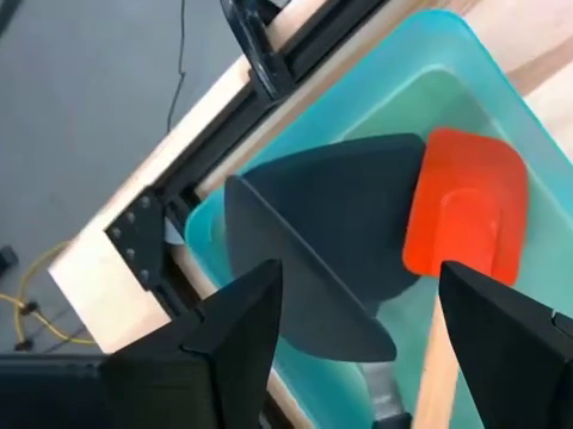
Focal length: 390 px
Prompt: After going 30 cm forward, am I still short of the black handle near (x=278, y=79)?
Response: Nope.

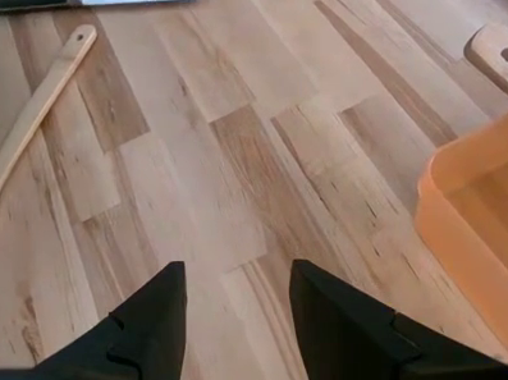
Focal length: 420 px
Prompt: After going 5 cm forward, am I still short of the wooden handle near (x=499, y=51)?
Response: Yep.

